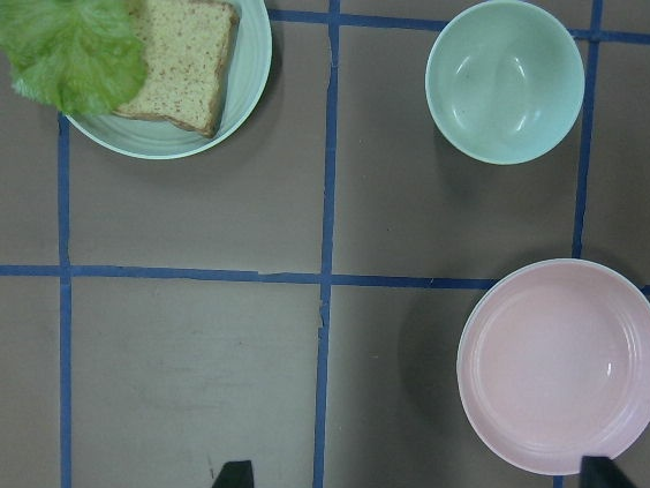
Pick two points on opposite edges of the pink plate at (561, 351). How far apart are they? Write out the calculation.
True span ≈ 20.8 cm
Edges: (561, 260), (561, 474)
Span in pixels = 474 - 260 = 214 px
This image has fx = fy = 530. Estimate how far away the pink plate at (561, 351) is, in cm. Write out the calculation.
Depth = focal length × true span / span in pixels = 530 × 20.8 / 214 = 51.5 cm
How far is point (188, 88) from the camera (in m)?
0.465
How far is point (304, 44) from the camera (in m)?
0.494
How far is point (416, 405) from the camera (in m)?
0.528
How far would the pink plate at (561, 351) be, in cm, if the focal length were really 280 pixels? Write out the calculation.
Depth = focal length × true span / span in pixels = 280 × 20.8 / 214 = 27.2 cm
